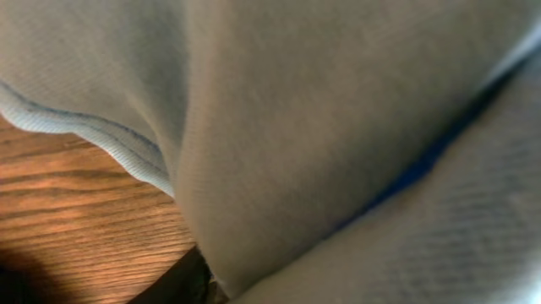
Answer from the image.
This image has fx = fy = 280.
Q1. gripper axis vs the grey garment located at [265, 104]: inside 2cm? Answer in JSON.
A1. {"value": false}

